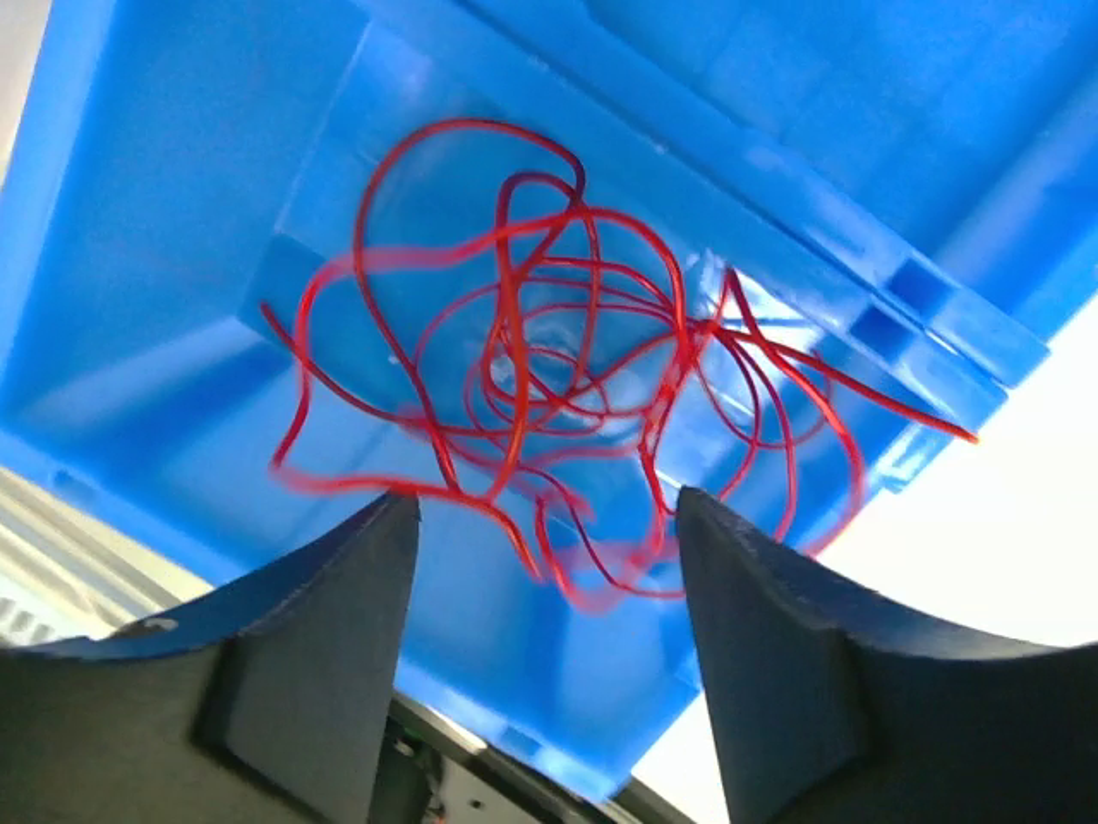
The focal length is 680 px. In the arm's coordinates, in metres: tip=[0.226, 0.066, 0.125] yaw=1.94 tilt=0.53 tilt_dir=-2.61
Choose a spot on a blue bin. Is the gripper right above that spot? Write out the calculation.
Blue bin: at (886, 158)
Where the gripper would land: (570, 369)
Gap right in the image: about 0.103 m
Gap up in the image: about 0.075 m
Image right, in the arm's axes = (cos(yaw), sin(yaw)) = (cos(1.94), sin(1.94)) = (-0.361, 0.933)
Image up, in the arm's axes = (-sin(yaw), cos(yaw)) = (-0.933, -0.361)
Move = gap right * image right + gap up * image up = 0.103 * (-0.361, 0.933) + 0.075 * (-0.933, -0.361) = (-0.107, 0.069) m
Target = tip + move = (0.226, 0.066) + (-0.107, 0.069) = (0.119, 0.135) m
Distance to move = sqrt((-0.107)^2 + 0.069^2) = 0.127 m
Lined up (within 0.02 m)? 0.127 >= 0.02, so no
